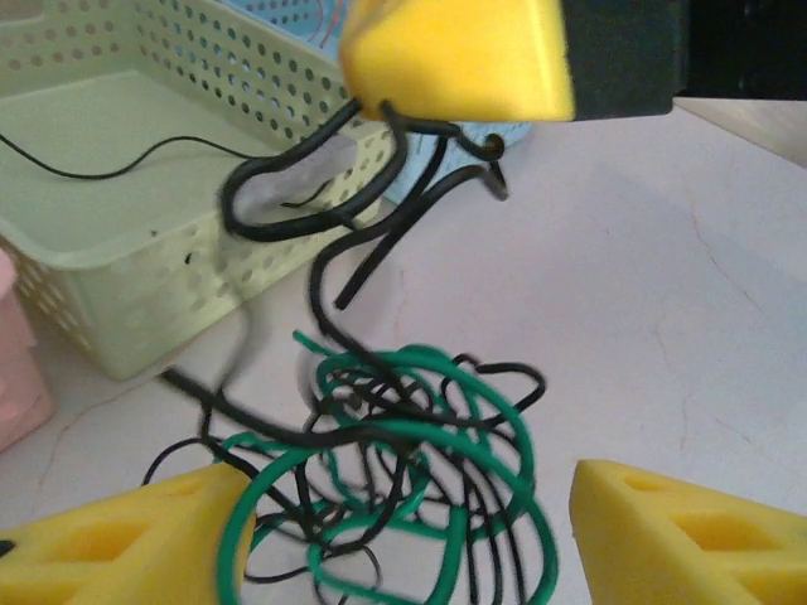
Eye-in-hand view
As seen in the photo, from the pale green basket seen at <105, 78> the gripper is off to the right.
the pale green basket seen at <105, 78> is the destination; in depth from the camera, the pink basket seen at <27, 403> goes farther
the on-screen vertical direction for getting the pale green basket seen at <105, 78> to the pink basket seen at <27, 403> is down
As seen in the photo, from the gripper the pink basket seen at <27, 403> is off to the left.
